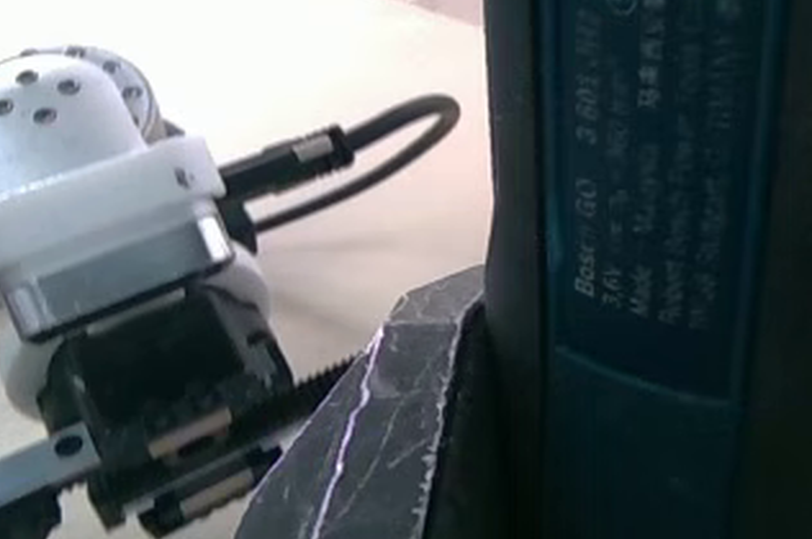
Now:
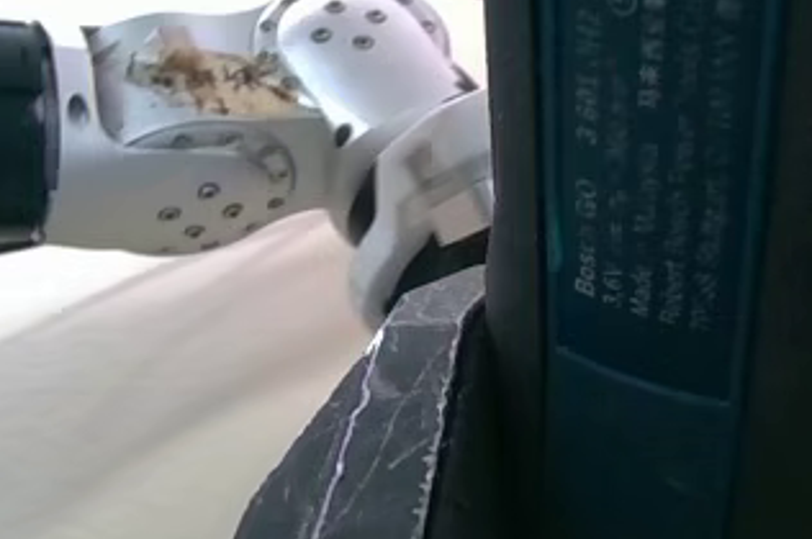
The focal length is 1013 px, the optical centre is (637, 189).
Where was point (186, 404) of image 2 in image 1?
hidden
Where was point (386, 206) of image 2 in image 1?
moved
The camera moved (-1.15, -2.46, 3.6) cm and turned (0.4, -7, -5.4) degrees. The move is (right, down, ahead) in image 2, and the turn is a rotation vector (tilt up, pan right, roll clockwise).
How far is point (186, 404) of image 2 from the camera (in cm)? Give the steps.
In image 1: hidden, so can't triangulate
Estimated depth: about 30.2 cm
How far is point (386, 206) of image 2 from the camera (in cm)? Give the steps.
In image 1: it moved, so can't triangulate
Estimated depth: about 25.5 cm
